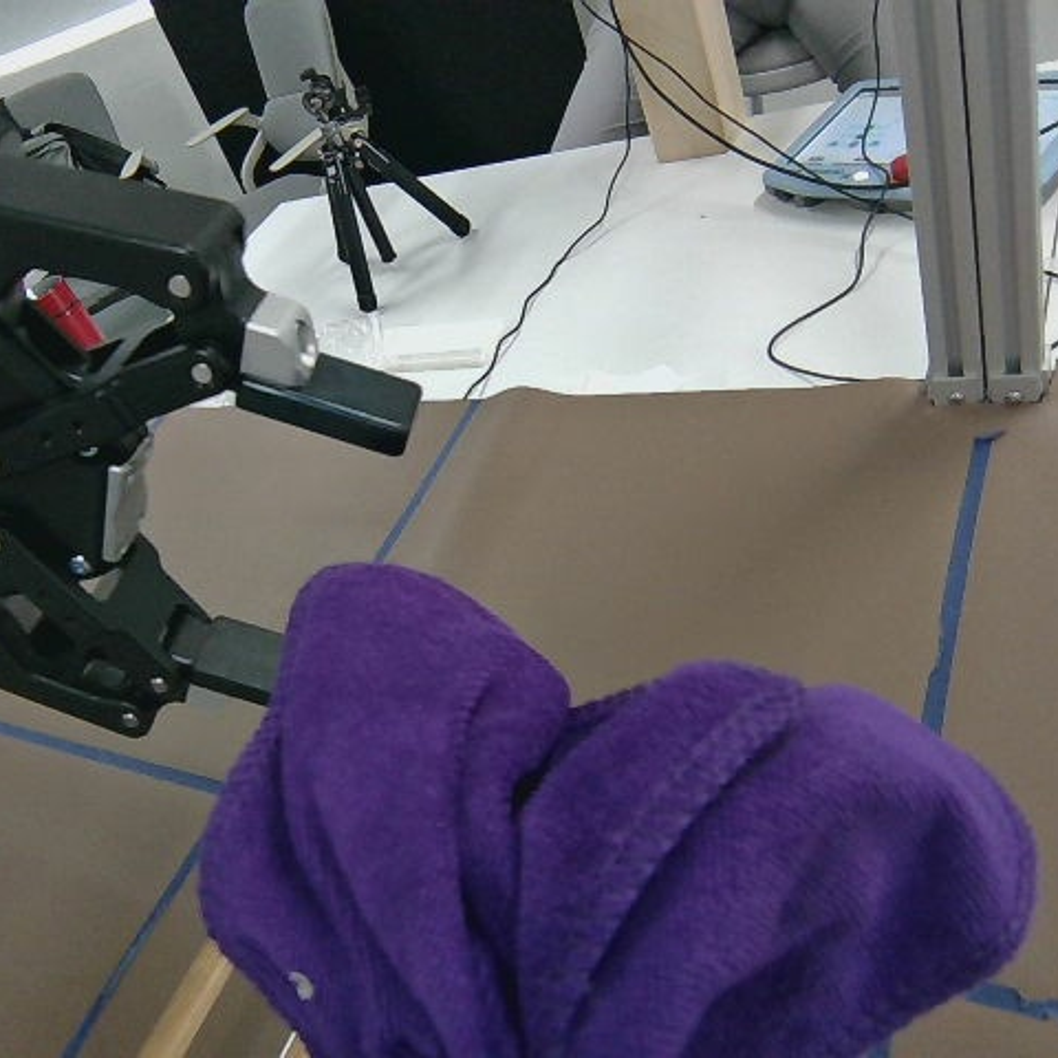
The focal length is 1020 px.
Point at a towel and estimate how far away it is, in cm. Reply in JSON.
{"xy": [724, 858], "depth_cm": 15.4}
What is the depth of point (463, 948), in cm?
16.0
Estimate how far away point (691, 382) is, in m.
0.964
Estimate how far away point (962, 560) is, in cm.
57.5
